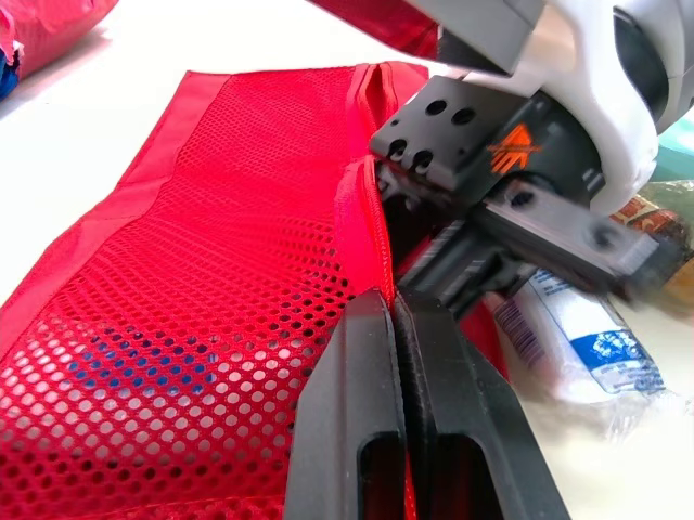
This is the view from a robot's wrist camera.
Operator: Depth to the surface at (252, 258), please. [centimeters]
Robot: 14.4 centimeters
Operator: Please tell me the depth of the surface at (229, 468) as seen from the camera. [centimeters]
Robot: 9.3 centimeters
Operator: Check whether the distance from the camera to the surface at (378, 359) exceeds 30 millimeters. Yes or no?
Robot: yes
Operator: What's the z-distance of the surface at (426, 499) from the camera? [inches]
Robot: 2.4 inches
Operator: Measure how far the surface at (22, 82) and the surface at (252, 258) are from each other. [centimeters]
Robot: 31.3 centimeters
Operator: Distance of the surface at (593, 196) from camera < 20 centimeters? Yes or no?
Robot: yes
